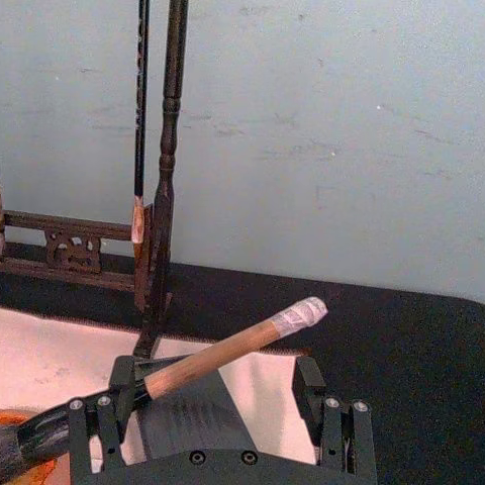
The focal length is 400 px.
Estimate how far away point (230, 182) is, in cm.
46.4
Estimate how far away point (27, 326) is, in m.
0.361
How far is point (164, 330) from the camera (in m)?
0.374
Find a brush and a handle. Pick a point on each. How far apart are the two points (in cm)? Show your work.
Brush: pixel (35, 440), depth: about 19.8 cm
Handle: pixel (305, 313), depth: about 23.4 cm
Difference across the image: about 15.5 cm
Depth difference = 23.4 - 19.8 = 3.6 cm
Total distance = sqrt(difference across the image^2 + depth difference^2) = sqrt(15.5^2 + 3.6^2) = 15.9 cm
